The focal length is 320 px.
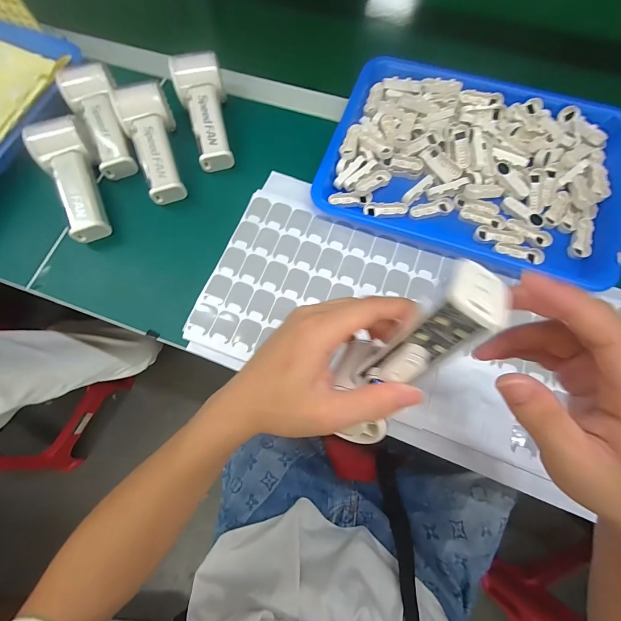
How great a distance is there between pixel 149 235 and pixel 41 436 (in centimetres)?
112.2

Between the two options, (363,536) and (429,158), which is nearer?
(429,158)

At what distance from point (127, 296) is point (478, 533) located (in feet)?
1.74

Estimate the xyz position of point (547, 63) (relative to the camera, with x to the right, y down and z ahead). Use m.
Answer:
(0.630, -0.654, 0.848)

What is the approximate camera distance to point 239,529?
0.43 meters

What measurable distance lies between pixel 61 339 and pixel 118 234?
42.0 cm

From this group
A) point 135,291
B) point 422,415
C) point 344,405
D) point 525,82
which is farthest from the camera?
point 525,82

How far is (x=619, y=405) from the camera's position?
151mm

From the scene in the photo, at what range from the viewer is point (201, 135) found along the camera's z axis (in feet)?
1.28

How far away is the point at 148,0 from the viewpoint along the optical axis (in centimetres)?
104.4

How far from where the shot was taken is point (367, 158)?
38.7 cm

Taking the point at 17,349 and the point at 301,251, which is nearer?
the point at 301,251

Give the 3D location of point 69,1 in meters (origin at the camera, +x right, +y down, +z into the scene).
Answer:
(-0.696, -0.894, 0.925)

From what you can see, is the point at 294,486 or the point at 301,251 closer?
the point at 301,251

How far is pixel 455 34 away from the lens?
101.4cm

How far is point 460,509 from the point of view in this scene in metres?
0.43

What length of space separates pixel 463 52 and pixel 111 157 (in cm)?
116.6

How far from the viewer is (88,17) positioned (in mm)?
985

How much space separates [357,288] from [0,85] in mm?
573

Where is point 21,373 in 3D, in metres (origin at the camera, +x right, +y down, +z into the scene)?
(-0.559, 0.123, 0.619)

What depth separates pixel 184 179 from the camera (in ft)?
1.35

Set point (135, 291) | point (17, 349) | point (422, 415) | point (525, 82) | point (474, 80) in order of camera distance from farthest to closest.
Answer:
point (525, 82) > point (17, 349) > point (474, 80) > point (135, 291) > point (422, 415)

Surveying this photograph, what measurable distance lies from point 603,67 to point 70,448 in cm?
167.0
